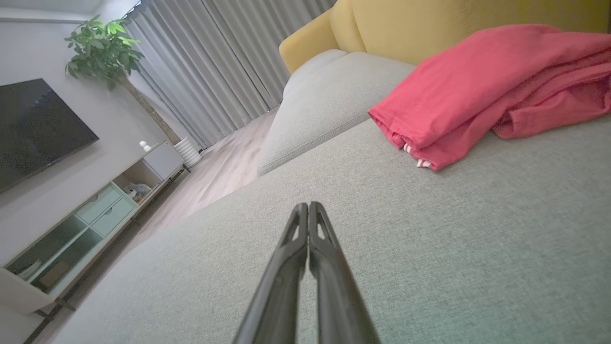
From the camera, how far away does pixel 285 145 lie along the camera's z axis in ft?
2.153

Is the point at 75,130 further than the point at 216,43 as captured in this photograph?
No

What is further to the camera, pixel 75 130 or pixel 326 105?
pixel 75 130

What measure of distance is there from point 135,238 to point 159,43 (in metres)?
2.804

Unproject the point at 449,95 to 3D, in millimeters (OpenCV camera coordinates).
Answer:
(141, -93, 227)

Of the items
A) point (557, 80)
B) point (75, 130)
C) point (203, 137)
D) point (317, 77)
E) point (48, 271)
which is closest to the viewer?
point (557, 80)

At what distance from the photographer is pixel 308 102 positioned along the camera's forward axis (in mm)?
802

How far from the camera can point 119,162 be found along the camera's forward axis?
2542 mm

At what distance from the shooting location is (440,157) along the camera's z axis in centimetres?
21.6

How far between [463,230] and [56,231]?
2.546 metres

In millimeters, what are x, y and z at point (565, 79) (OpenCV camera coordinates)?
(217, -93, 183)

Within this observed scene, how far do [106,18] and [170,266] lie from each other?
4.354 metres

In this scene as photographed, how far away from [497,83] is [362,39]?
1.425 meters

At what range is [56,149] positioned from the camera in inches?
76.17

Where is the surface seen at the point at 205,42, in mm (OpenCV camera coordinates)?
(-1395, -2047, 3199)

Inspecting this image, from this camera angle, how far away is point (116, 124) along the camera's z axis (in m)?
2.705

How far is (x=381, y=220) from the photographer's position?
0.211m

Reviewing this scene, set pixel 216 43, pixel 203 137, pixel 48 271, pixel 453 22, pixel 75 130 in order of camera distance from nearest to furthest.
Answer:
pixel 453 22
pixel 48 271
pixel 75 130
pixel 216 43
pixel 203 137

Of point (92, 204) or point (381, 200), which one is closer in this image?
point (381, 200)

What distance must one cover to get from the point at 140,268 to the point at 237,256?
27.6 cm

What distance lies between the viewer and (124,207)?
2.060 metres

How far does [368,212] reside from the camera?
0.226 m

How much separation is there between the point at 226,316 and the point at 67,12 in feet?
13.937
